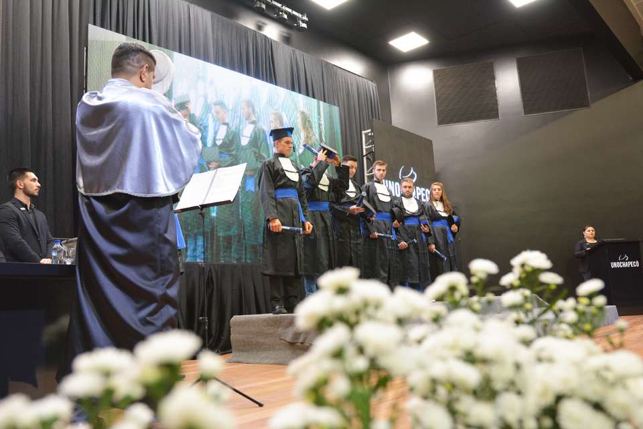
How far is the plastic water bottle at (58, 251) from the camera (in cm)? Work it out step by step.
Edge pixels: (57, 239), (57, 263)
Actual span ≈ 10.7 cm
Apparent span = 263 - 239 = 24 px
Focal length ≈ 510 px
Distance from the camera = focal length * actual span / apparent span = 510 * 10.7 / 24 = 227.4 cm
